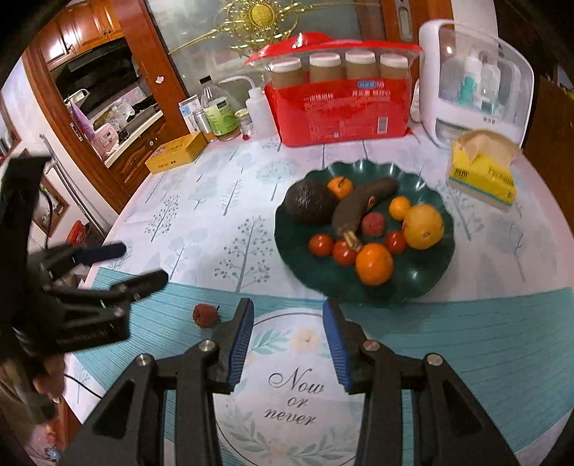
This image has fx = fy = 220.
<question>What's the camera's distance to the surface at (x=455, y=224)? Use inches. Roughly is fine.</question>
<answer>10</answer>
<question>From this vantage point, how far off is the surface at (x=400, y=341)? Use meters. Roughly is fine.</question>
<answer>0.19</answer>
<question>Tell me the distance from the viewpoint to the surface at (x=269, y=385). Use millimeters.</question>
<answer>197</answer>
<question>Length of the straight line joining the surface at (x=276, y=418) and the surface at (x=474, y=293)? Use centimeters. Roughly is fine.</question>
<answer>27</answer>
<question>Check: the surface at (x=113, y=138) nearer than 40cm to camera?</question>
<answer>No</answer>
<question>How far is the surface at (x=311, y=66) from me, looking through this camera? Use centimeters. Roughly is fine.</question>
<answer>28</answer>
